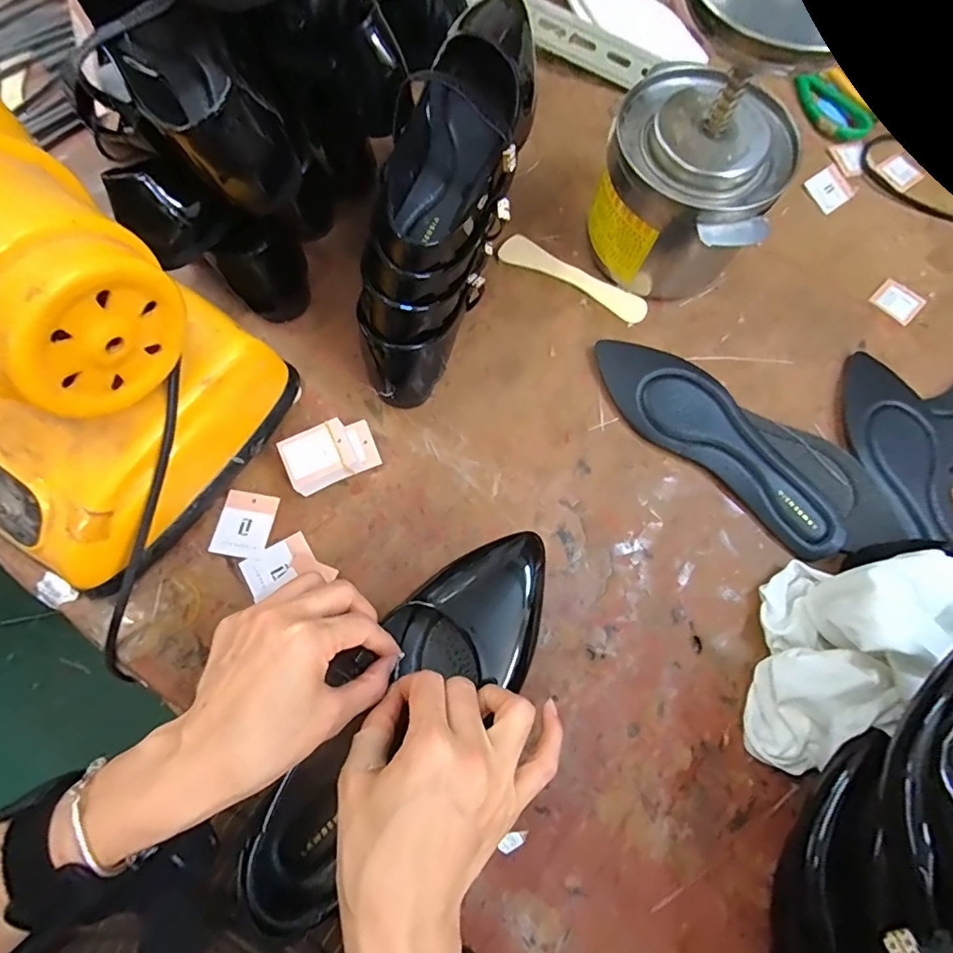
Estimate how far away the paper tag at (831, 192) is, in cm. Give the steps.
Edges: (816, 173), (841, 206)
Physical size ~ 4.3 cm
Size in pixels = sqrt((841 - 816)**2 + (206 - 173)**2) = 41 px
Focal length ~ 520 px
Depth = focal length * physical size / size in pixels = 520 * 4.3 / 41 = 54.5 cm
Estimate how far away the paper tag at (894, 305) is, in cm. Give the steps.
Edges: (878, 288), (917, 315)
Physical size ~ 4.5 cm
Size in pixels = sqrt((917 - 878)**2 + (315 - 288)**2) = 47 px
Depth = focal length * physical size / size in pixels = 520 * 4.5 / 47 = 49.8 cm
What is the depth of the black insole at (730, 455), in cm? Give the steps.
Edges: (593, 346), (846, 537)
Physical size ~ 25.8 cm
Size in pixels = sqrt((846 - 593)**2 + (537 - 346)**2) = 317 px
Depth = focal length * physical size / size in pixels = 520 * 25.8 / 317 = 42.3 cm
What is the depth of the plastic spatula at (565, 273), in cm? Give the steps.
Edges: (501, 244), (646, 315)
Physical size ~ 14.6 cm
Size in pixels = sqrt((646 - 501)**2 + (315 - 244)**2) = 161 px
Depth = focal length * physical size / size in pixels = 520 * 14.6 / 161 = 47.2 cm
